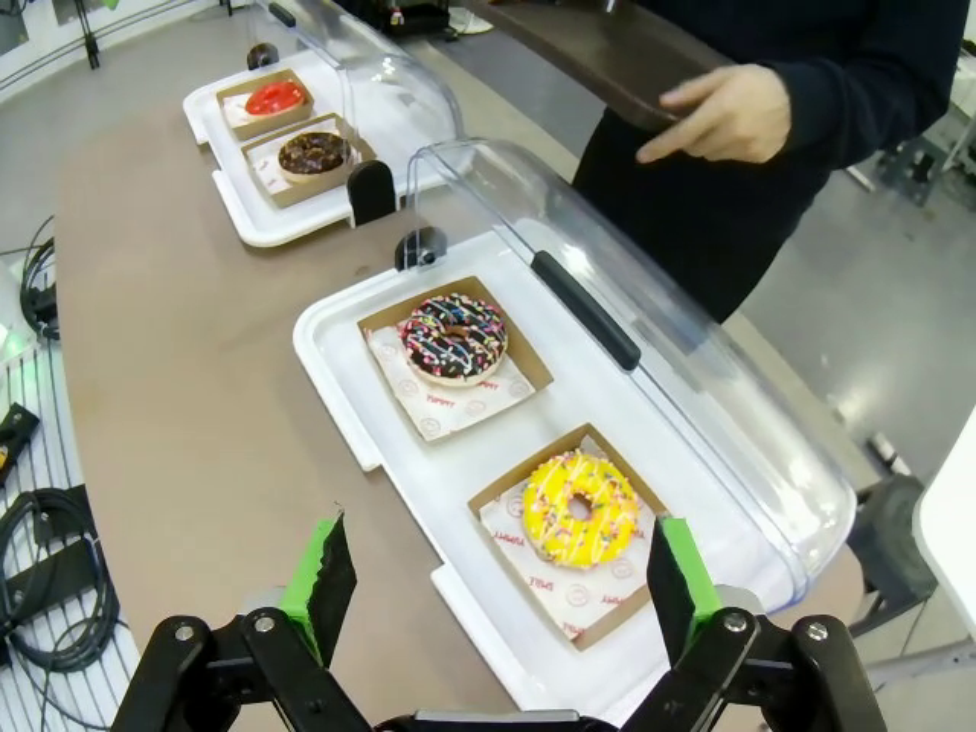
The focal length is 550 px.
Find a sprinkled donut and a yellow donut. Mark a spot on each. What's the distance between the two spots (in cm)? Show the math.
Sprinkled donut: pixel (455, 339), depth ~ 49.2 cm
Yellow donut: pixel (568, 540), depth ~ 40.4 cm
Offset in the image plane ~ 18.2 cm
Depth offset = 49.2 - 40.4 = 8.8 cm
Straight-line distance = sqrt(offset in the image plane**2 + depth offset**2) = sqrt(18.2**2 + 8.8**2) = 20.2 cm
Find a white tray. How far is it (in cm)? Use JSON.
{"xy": [543, 671], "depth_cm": 37.0}
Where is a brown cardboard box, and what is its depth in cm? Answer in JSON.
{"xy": [568, 443], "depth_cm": 45.8}
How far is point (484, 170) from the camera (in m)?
0.412
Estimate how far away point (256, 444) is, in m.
0.464
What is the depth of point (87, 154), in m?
0.682
